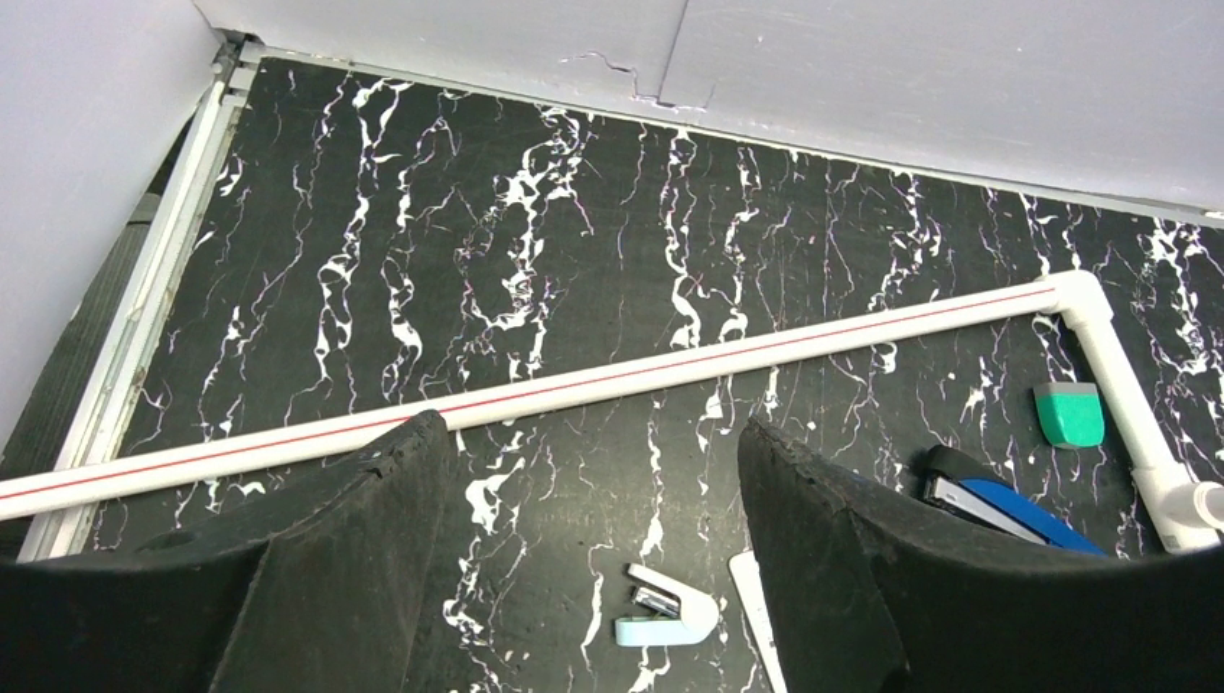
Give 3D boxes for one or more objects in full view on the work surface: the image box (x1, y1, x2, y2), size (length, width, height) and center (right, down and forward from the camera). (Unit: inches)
- green sharpener: [1033, 383, 1104, 449]; [2.0, 1.8, 0.9]; [14.7, 2.3, 20.2] in

